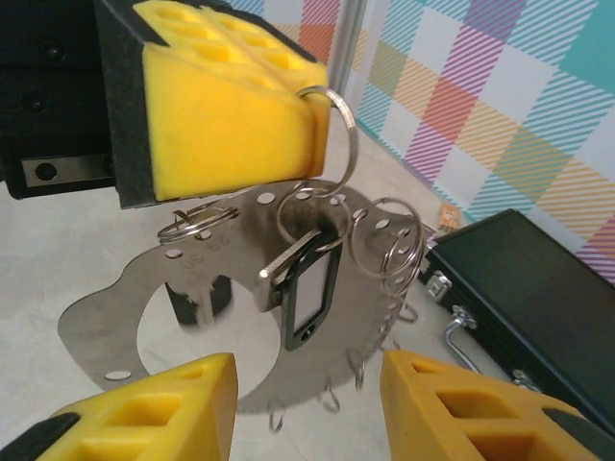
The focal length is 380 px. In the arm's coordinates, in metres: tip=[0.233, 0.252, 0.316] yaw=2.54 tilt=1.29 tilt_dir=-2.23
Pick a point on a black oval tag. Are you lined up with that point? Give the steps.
Black oval tag: at (312, 288)
Spot straight below the gripper: below the image
Offset right in the image ≈ 0.000 m
Offset up in the image ≈ 0.023 m
Image right, in the arm's axes = (cos(yaw), sin(yaw)) = (cos(2.54), sin(2.54)) = (-0.824, 0.566)
Image up, in the arm's axes = (-sin(yaw), cos(yaw)) = (-0.566, -0.824)
Move = offset right * image right + offset up * image up = 0.000 * (-0.824, 0.566) + 0.023 * (-0.566, -0.824) = (-0.013, -0.019) m
Target = tip + move = (0.233, 0.252) + (-0.013, -0.019) = (0.220, 0.233) m
Distance to move = sqrt((-0.013)^2 + (-0.019)^2) = 0.023 m
Lined up (within 0.02 m)? 0.023 >= 0.02, so no
